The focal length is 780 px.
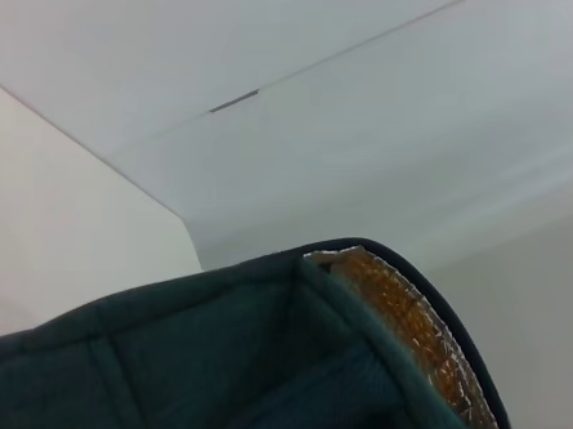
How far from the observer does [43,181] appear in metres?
0.539

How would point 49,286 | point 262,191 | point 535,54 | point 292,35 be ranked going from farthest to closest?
point 262,191, point 535,54, point 292,35, point 49,286

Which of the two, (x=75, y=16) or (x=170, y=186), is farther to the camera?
(x=170, y=186)

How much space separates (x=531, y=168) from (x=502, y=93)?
0.988 feet

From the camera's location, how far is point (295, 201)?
90.5 cm

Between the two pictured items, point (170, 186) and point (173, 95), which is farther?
point (170, 186)

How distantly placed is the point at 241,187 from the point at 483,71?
268mm

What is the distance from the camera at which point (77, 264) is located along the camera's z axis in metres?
0.537

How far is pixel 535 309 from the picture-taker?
4.676 ft

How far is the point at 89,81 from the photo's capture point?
55.7cm

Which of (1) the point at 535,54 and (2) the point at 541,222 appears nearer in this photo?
(1) the point at 535,54

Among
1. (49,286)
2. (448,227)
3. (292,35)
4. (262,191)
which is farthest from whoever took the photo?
(448,227)

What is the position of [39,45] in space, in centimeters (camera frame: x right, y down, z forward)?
(-15.3, -10.5, 50.4)

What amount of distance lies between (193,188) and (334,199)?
0.212 metres

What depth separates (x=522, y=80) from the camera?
77.3 centimetres

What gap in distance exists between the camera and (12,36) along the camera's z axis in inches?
19.21

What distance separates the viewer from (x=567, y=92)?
32.83 inches

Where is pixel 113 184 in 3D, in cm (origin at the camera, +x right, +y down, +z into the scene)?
(-14.8, -2.5, 68.5)

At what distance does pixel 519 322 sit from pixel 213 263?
673 mm

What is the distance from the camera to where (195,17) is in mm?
523

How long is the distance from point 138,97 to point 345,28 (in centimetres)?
16.2

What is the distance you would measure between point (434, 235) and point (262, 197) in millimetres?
467

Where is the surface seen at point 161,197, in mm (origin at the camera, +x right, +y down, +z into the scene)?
(-124, -16, 788)
